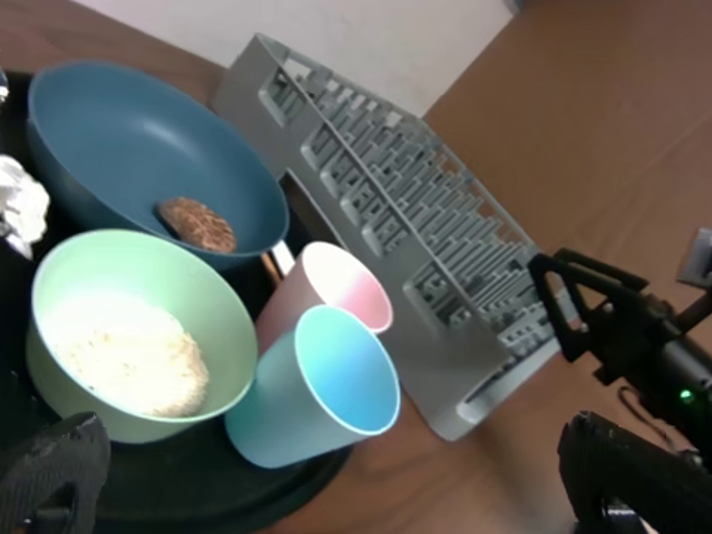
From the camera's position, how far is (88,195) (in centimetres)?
26.8

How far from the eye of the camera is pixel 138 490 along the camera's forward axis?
223 millimetres

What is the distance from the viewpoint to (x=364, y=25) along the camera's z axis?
80.0cm

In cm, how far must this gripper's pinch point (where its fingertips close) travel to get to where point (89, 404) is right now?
15.1

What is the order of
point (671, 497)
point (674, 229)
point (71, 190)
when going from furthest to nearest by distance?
point (674, 229), point (71, 190), point (671, 497)

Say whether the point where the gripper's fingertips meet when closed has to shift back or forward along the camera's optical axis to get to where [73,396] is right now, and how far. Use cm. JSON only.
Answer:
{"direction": "forward", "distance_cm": 10.5}

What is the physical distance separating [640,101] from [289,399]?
0.919m

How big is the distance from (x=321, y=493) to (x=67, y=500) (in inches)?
9.80

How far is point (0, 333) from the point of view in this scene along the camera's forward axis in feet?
0.747

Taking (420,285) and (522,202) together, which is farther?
(522,202)

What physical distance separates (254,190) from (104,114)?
0.439ft

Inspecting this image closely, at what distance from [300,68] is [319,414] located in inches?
21.81

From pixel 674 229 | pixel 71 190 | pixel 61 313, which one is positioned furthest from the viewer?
pixel 674 229

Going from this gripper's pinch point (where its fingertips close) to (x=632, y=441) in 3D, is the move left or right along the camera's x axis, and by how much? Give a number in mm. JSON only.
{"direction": "right", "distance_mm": 49}

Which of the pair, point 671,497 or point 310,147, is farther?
point 310,147

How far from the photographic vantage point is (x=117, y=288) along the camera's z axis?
0.265 meters

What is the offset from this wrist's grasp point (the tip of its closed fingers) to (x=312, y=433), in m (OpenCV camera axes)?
(-0.017, 0.049, 0.142)

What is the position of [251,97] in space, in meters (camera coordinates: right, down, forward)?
(-0.121, -0.197, 0.553)

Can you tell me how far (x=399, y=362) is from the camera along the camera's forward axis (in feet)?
1.493

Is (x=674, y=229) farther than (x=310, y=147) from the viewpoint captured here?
Yes

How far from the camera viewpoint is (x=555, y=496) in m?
0.512

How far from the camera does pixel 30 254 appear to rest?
26.4cm

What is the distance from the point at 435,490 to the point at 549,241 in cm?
69.5

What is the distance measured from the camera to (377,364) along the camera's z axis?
28.7 cm

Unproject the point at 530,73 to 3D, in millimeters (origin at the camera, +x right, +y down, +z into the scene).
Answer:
(355, -395, 993)

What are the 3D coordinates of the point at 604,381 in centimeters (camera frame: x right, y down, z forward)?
(18.1, 8.4, 35.6)

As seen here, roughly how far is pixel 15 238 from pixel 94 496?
0.230 metres
